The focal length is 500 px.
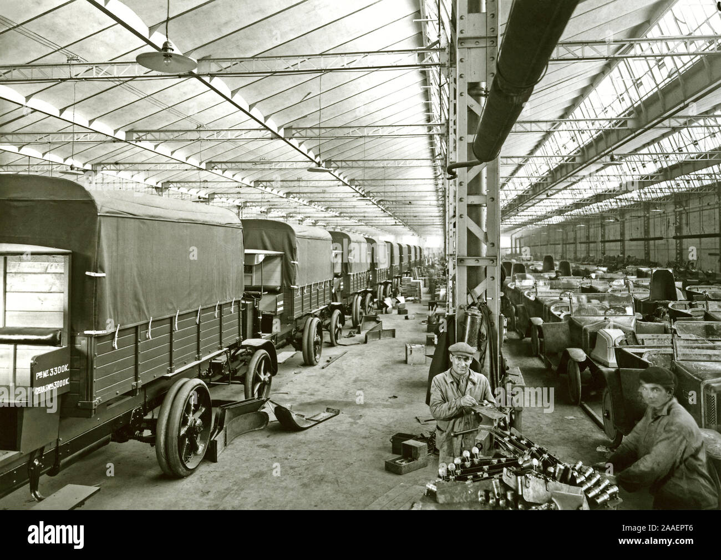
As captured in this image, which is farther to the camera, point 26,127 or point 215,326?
point 26,127

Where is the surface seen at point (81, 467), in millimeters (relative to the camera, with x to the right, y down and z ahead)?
(-3565, 2386, 6402)

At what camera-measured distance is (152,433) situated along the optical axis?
6.43m

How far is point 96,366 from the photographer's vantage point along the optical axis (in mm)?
4621

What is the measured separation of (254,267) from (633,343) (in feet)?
25.8

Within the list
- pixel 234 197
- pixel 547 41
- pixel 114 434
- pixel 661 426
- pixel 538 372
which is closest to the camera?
pixel 547 41

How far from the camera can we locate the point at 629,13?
44.2 feet

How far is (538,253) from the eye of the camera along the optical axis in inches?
2985

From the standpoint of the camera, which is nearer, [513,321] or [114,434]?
[114,434]

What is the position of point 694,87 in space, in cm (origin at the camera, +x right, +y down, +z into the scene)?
(956, -550, 1434)

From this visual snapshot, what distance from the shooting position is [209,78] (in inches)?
548

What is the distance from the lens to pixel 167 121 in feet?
63.4

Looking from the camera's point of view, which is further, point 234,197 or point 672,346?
point 234,197

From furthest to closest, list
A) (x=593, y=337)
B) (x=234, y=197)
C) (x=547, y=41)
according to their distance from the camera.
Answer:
(x=234, y=197)
(x=593, y=337)
(x=547, y=41)

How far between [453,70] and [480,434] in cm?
782

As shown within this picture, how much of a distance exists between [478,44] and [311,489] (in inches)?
234

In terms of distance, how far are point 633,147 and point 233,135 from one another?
2170 cm

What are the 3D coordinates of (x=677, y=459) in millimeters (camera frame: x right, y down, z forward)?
(2794, 1579, 4422)

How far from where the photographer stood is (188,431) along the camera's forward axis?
6.16 meters

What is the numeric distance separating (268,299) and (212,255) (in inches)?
160

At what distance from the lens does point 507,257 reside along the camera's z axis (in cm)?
7869

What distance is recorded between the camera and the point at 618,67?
19.0 meters

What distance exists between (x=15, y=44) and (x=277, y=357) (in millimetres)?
10569
